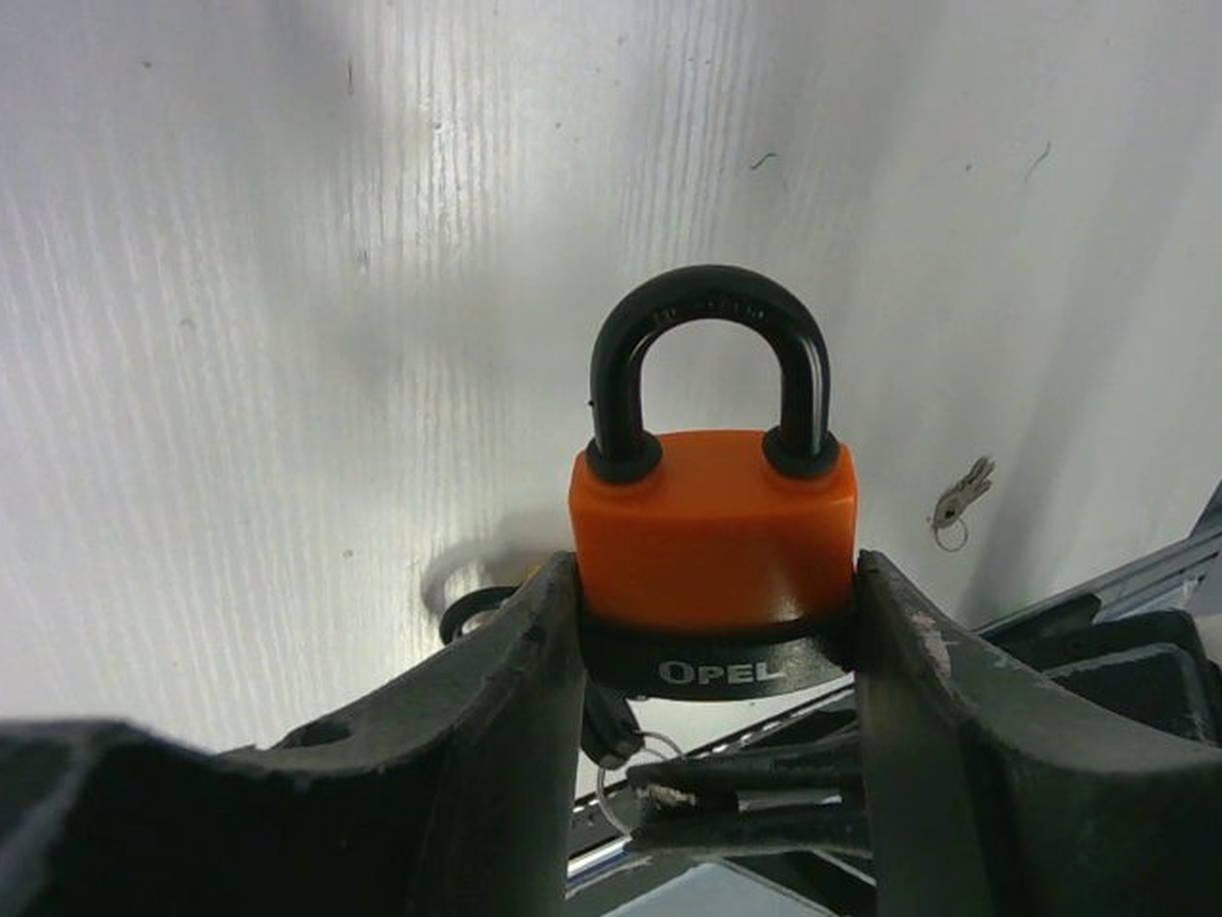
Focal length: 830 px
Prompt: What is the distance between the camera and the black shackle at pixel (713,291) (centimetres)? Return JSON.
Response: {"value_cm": 10.0}

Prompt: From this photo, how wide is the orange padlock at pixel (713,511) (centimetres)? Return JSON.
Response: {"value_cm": 4.0}

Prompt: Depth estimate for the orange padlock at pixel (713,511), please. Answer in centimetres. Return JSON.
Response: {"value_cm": 11.5}

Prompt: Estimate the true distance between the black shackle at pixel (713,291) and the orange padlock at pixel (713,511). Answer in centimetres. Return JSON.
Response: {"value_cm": 3.1}

